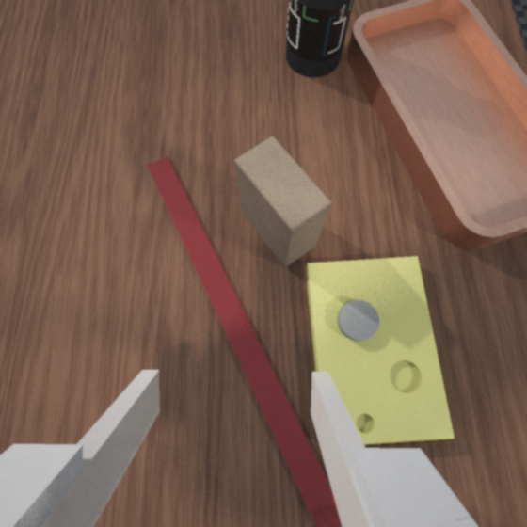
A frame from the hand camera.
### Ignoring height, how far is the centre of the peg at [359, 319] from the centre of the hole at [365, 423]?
56 mm

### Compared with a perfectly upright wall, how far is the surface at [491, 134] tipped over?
90 degrees

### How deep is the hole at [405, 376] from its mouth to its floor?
3 mm

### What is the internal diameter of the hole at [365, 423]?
10 mm

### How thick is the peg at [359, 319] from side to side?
23 mm

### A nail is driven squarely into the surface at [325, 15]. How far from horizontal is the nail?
0 degrees

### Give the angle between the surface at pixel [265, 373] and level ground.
0 degrees

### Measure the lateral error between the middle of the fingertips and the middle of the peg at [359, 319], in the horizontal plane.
77 mm

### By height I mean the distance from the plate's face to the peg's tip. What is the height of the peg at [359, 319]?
6 mm

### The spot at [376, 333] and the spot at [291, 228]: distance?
88 mm

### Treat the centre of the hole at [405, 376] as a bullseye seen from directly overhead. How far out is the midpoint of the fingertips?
93 mm

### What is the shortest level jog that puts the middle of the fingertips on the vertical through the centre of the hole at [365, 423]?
70 mm

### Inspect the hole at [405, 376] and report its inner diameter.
18 mm

